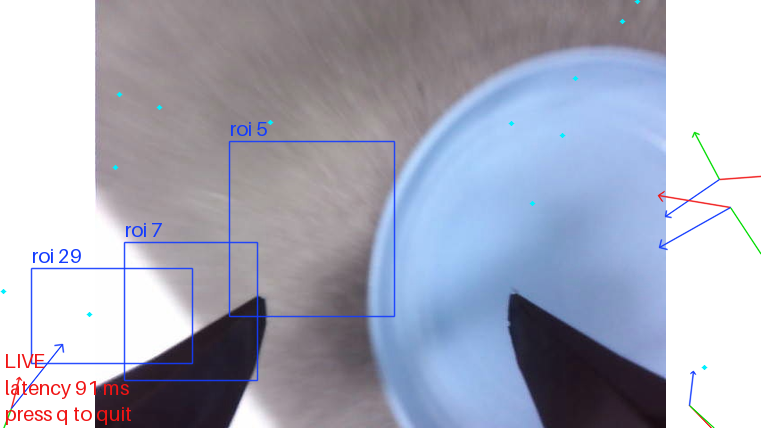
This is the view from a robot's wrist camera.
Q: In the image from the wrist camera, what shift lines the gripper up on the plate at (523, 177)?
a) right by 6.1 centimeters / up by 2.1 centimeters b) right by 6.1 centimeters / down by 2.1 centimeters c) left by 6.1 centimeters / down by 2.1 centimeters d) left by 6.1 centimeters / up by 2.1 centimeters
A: a
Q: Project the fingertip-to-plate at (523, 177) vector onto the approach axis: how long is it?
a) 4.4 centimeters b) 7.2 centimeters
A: b
